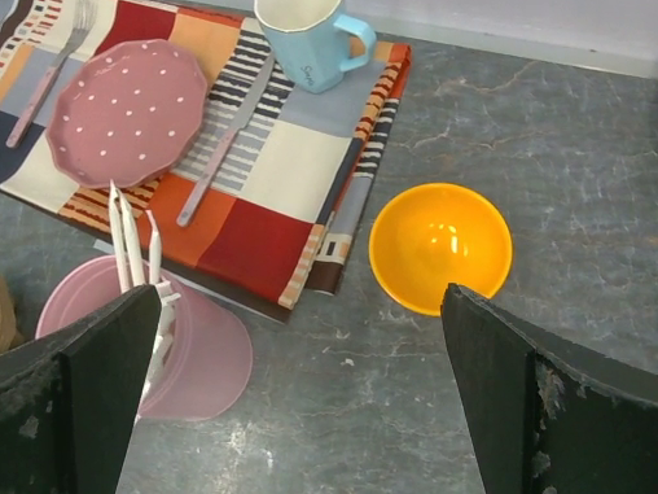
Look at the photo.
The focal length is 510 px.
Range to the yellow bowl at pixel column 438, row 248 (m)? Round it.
Approximately 0.44 meters
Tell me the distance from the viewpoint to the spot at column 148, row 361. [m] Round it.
Approximately 0.14 meters
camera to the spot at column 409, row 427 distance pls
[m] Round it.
Approximately 0.42 meters
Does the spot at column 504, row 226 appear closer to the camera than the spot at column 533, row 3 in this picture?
Yep
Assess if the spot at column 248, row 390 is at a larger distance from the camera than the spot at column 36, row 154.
Nope
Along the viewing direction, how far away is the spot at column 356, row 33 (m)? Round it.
Approximately 0.44 meters
